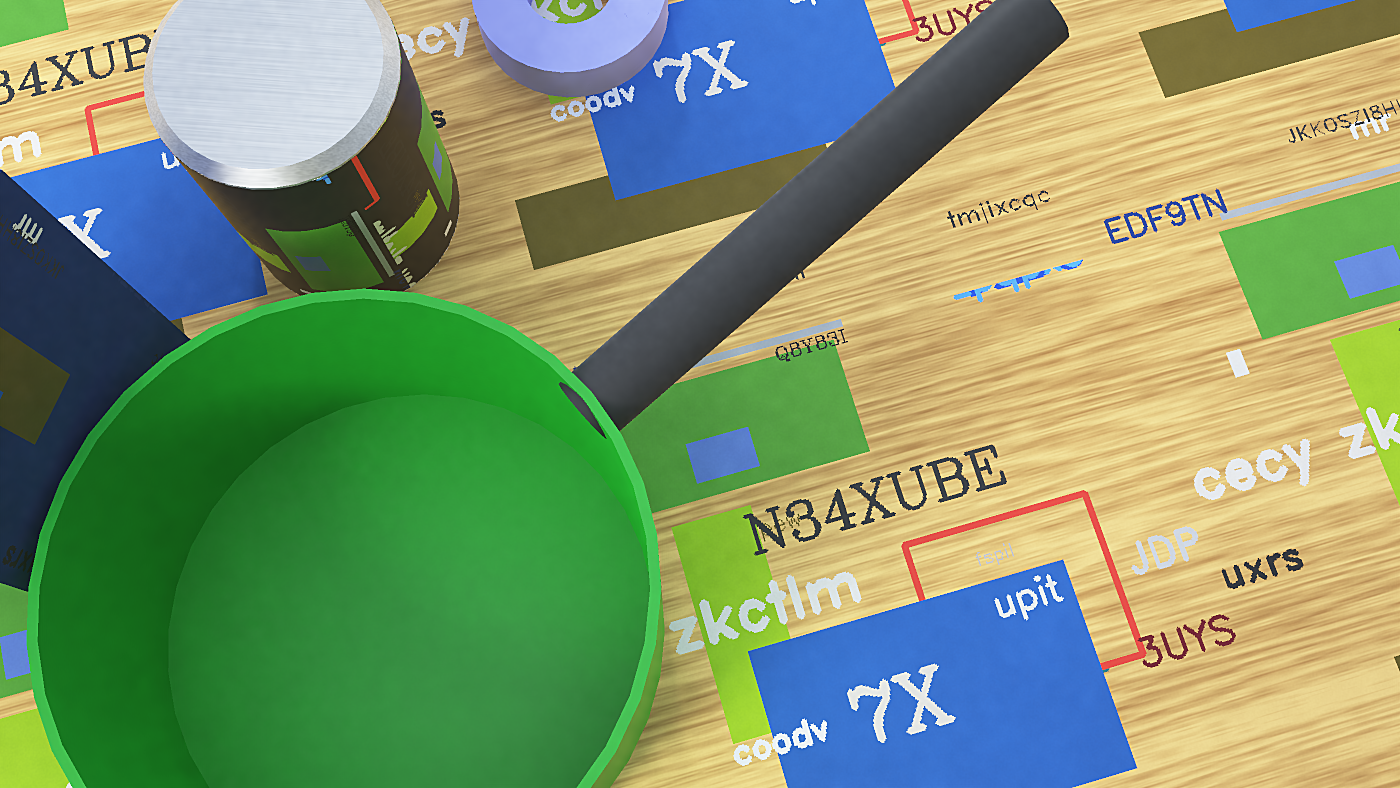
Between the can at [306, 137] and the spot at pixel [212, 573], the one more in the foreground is the can at [306, 137].
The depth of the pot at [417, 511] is twenty inches.
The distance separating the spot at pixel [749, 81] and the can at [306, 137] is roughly seven inches.
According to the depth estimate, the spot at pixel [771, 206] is seventeen inches from the camera.
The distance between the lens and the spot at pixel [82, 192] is twenty-one inches.
